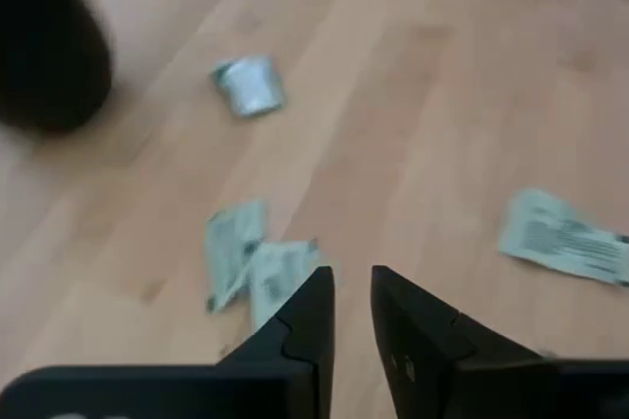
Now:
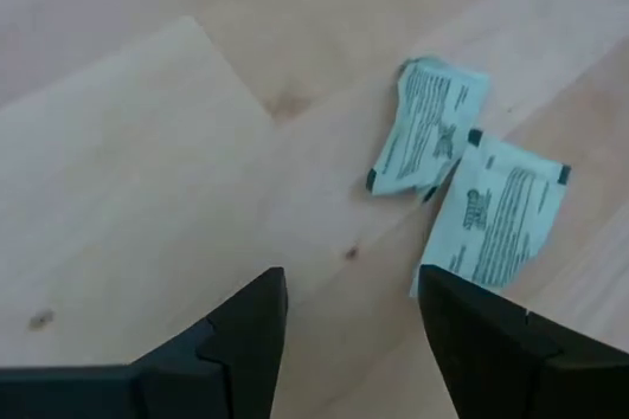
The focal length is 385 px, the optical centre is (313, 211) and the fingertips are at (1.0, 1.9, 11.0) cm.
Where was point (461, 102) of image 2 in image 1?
[248, 225]
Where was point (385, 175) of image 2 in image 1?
[220, 294]
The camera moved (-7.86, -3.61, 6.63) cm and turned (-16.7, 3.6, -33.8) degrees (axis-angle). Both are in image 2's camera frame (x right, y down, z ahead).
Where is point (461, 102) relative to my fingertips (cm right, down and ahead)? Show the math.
Match in image 1: (248, 225)
Lens distortion: small
Corrected for the turn = (248, 225) rotated by (16.7, -3.6, 33.8) degrees = (257, 68)
Shift in x = 257 - 461 = -204 px
Pixels from centre = 257 - 313 = -56 px
Depth = (focal length * move right - pixels from centre * move ahead) / shift = (385 * (-7.86) - (-56) * 6.63) / (-204) = (-3026.1 - (-371.28)) / (-204) = -2654.82 / (-204) = 13.0 cm
Right of the camera = (x - centre x) * depth / focal length = (461 - 313) * 13.0 / 385 = 5.0 cm
Down from the camera = (y - centre y) * depth / focal length = (102 - 211) * 13.0 / 385 = -3.7 cm
Offset = (right, down, depth) - fingertips = (5.0, -3.7, 13.0) - (1.0, 1.9, 11.0) = (4.0, -5.6, 2.0) cm
Between the fingers? no
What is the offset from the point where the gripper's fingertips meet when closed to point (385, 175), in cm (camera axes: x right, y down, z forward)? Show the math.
Match in image 1: (220, 294)
Lens distortion: small
Corrected for the turn = (220, 294) rotated by (16.7, -3.6, 33.8) degrees = (196, 113)
Shift in x = 196 - 385 = -189 px
Pixels from centre = 196 - 313 = -117 px
Depth = (focal length * move right - pixels from centre * move ahead) / shift = (385 * (-7.86) - (-117) * 6.63) / (-189) = (-3026.1 - (-775.71)) / (-189) = -2250.39 / (-189) = 11.9 cm
Right of the camera = (x - centre x) * depth / focal length = (385 - 313) * 11.9 / 385 = 2.2 cm
Down from the camera = (y - centre y) * depth / focal length = (175 - 211) * 11.9 / 385 = -1.1 cm
Offset = (right, down, depth) - fingertips = (2.2, -1.1, 11.9) - (1.0, 1.9, 11.0) = (1.2, -3.0, 0.9) cm
Between the fingers? no
